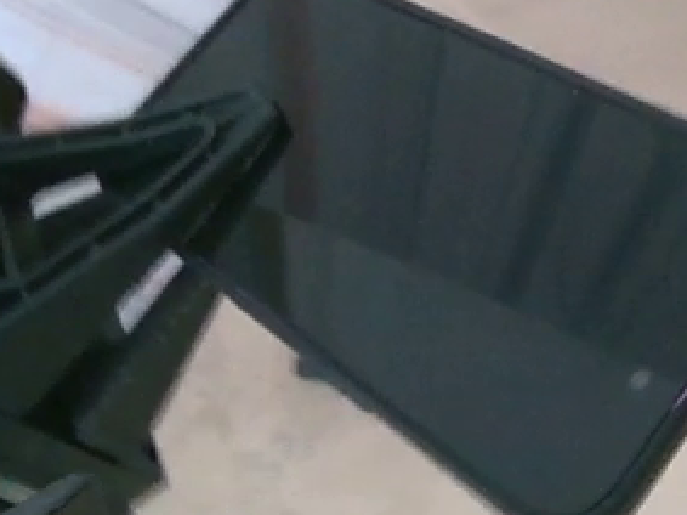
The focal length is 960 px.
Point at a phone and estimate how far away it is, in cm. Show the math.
Position in the image: (527, 263)
Opposite edges: (337, 382), (558, 66)
Apparent size = sqrt((558 - 337)^2 + (382 - 66)^2) = 386 px
True size ≈ 7.3 cm
Depth = focal length * true size / apparent size = 960 * 7.3 / 386 = 18.2 cm
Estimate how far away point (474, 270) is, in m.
0.172
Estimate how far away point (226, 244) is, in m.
0.197
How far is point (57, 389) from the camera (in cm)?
19.9
